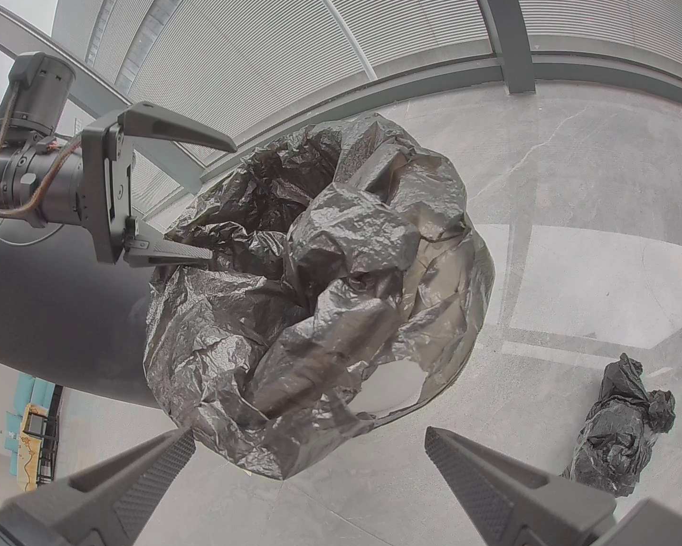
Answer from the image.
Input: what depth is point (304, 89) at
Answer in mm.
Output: 767mm
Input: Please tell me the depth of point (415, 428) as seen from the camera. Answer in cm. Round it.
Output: 25cm
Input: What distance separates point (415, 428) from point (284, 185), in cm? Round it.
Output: 30cm
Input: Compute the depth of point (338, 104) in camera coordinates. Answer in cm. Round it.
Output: 73cm
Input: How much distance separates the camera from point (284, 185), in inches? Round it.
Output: 8in
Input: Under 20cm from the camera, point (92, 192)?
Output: yes
